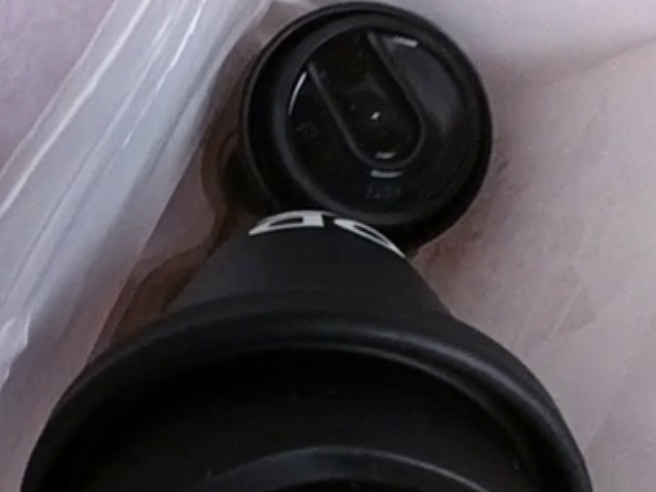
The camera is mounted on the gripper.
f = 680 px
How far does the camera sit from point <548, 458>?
Somewhere near 0.090 m.
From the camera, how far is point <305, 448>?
Depth: 0.073 m.
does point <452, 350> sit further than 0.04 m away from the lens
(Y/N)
Y
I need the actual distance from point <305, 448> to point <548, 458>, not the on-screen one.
They're about 0.039 m apart.
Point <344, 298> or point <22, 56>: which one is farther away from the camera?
Farther: point <22, 56>
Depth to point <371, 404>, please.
Its depth is about 0.081 m.
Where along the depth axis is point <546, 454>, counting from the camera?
Approximately 0.090 m.
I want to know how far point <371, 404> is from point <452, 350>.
The distance is about 0.013 m.
